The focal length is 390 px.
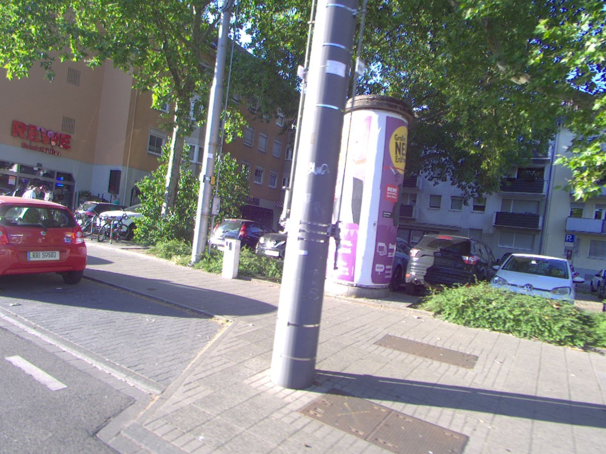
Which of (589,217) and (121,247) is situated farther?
(589,217)

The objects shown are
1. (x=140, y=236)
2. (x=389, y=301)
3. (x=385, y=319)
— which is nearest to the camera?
(x=385, y=319)

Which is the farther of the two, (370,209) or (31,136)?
(31,136)

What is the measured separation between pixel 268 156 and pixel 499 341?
30.8 metres

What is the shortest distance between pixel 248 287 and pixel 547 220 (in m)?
32.1

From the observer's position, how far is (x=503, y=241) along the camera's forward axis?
34.1 metres

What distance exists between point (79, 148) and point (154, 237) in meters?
13.9

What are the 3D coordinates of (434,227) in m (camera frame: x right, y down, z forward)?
(12.25, 0.11, 36.60)

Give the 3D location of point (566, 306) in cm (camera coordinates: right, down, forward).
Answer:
(443, 128, 652)

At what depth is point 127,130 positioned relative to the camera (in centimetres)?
2344

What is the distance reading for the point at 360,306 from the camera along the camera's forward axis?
7.68 m

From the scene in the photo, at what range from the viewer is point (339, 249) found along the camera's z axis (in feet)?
12.3

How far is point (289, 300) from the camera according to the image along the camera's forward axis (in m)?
7.48

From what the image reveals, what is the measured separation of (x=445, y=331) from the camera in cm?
634

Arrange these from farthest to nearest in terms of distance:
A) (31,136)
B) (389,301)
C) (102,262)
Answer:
(31,136)
(102,262)
(389,301)

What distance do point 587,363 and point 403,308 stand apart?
2944mm

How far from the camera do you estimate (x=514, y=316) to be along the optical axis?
6.54 m

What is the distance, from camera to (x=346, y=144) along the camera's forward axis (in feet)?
12.1

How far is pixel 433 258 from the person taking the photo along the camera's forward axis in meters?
9.43

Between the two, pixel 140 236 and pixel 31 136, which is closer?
pixel 140 236

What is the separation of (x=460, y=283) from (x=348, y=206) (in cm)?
324

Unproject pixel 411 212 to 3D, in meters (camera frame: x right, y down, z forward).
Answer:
(10.31, -1.30, 37.09)

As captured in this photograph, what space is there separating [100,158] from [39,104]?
160 inches
